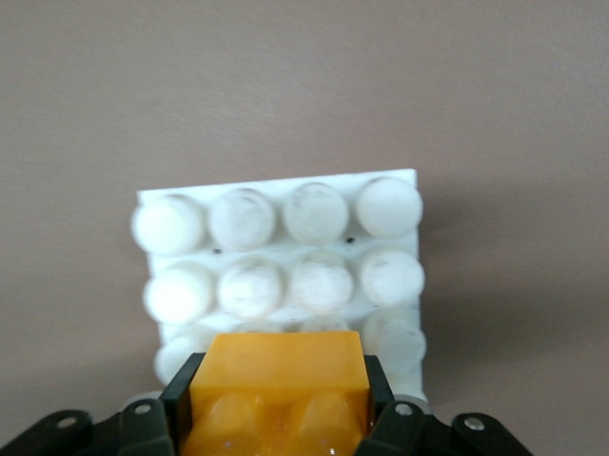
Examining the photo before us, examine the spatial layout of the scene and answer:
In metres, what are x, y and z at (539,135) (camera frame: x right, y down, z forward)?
(0.109, -0.046, 0.173)

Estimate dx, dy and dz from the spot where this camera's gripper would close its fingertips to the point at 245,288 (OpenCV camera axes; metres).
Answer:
(-0.018, -0.037, 0.001)

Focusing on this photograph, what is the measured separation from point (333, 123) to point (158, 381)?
0.158m

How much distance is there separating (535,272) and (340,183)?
0.358ft

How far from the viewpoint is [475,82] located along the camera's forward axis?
0.168m

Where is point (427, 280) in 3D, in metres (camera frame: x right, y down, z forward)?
(0.060, 0.024, 0.183)

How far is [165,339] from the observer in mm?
182

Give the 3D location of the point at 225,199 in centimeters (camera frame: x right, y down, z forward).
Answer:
(-3.5, -1.4, 15.7)

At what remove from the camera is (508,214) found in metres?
0.179

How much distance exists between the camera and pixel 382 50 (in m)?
0.165

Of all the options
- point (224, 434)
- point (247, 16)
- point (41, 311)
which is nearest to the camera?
point (224, 434)

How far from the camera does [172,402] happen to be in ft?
0.392

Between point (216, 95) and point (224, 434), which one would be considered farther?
point (216, 95)

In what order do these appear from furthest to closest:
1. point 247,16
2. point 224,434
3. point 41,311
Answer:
point 41,311 → point 247,16 → point 224,434

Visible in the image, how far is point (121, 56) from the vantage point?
6.40 inches

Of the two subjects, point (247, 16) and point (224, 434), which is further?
point (247, 16)

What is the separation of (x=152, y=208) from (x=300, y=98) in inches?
3.21

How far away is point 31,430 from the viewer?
0.329ft

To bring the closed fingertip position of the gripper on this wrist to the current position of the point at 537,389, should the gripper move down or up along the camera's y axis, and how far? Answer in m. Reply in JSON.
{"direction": "down", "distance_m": 0.022}

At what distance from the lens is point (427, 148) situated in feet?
0.566

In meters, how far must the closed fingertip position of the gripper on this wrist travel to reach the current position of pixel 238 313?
0.033

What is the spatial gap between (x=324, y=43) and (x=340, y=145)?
4.6cm

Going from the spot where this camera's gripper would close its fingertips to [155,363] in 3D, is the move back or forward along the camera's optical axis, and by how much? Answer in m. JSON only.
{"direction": "forward", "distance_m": 0.025}

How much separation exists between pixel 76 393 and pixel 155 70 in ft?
0.546

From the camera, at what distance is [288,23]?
162 mm
